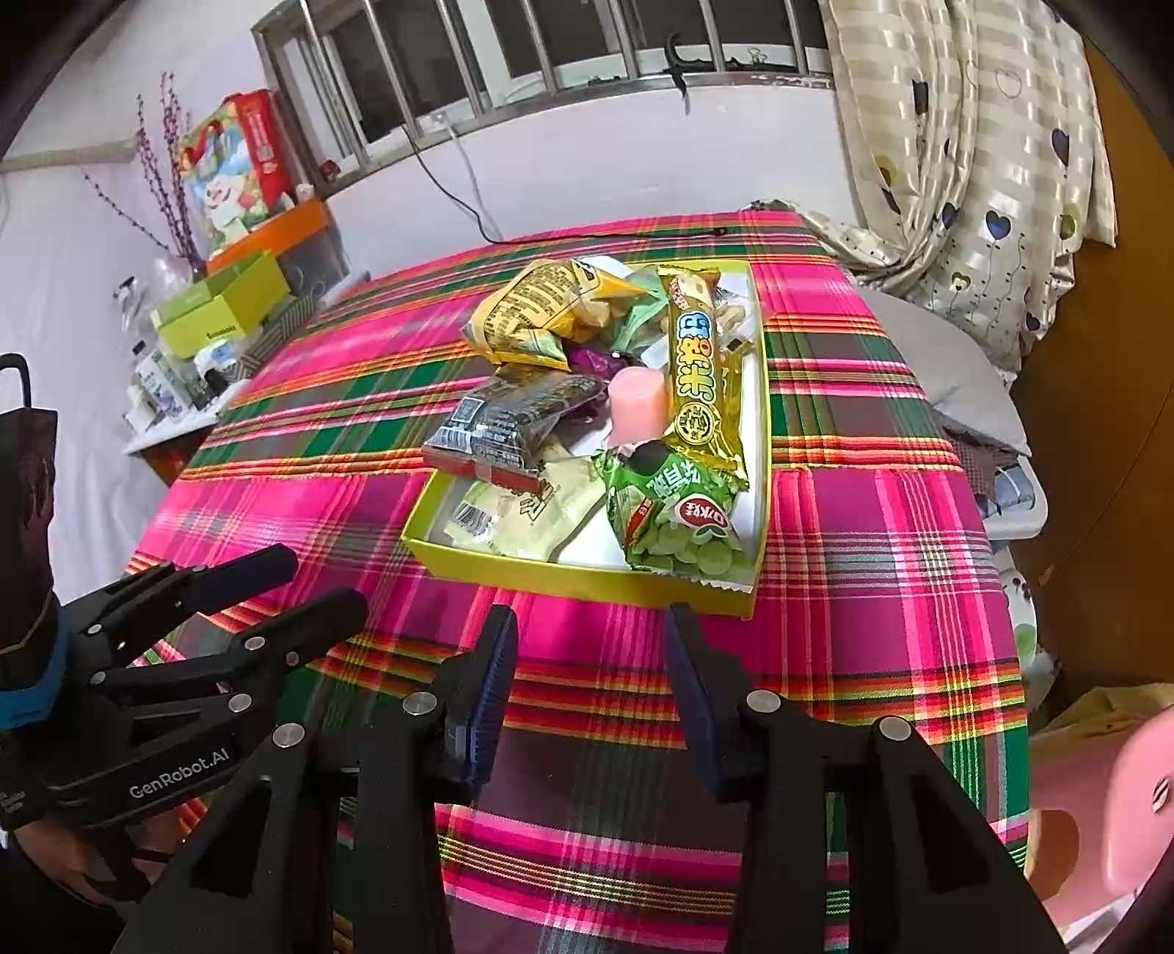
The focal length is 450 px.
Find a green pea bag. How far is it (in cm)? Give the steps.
Location: (670, 508)
Edge pixels: (614, 531), (733, 504)
Apparent size = sqrt((733 - 614)^2 + (531 - 504)^2) = 122 px
Physical size ≈ 4.4 cm
Distance = focal length * physical size / apparent size = 450 * 4.4 / 122 = 16.2 cm
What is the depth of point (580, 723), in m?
0.154
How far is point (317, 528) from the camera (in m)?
0.263
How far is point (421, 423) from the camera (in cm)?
31.0
